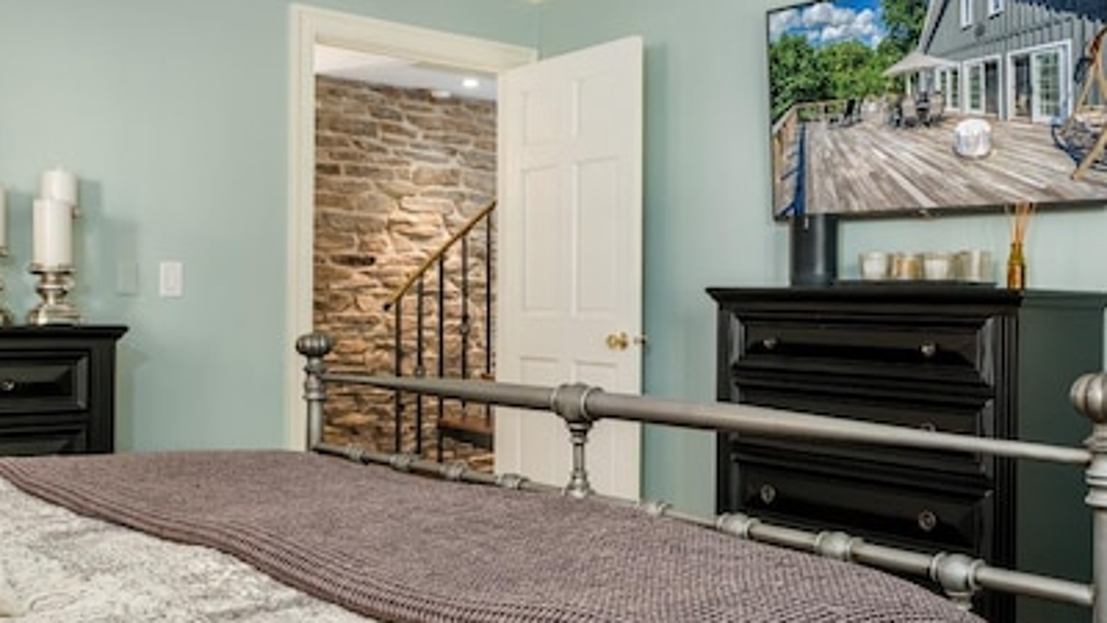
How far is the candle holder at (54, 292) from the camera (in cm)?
351.4
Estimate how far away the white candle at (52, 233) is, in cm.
346.0
